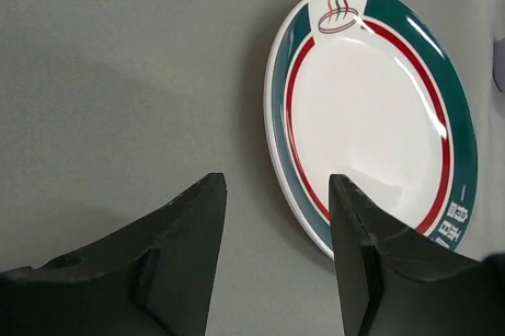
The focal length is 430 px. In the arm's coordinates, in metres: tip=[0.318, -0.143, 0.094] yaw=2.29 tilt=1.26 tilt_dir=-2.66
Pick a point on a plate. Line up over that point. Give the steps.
Plate: pixel (368, 120)
Going straight down, the gripper lands at: (191, 209)
Error right in the picture ≈ 0.123 m
Error up in the picture ≈ 0.071 m
Picture right, in the arm's axes = (cos(yaw), sin(yaw)) = (cos(2.29), sin(2.29)) = (-0.659, 0.752)
Picture up, in the arm's axes = (-sin(yaw), cos(yaw)) = (-0.752, -0.659)
Move = error right × picture right + error up × picture up = 0.123 × (-0.659, 0.752) + 0.071 × (-0.752, -0.659) = (-0.134, 0.046) m
Goal = tip + move = (0.318, -0.143) + (-0.134, 0.046) = (0.184, -0.097) m
Distance to move = √((-0.134)² + 0.046²) = 0.142 m
Lined up to begin with (within 0.02 m)? 0.142 ≥ 0.02, so no
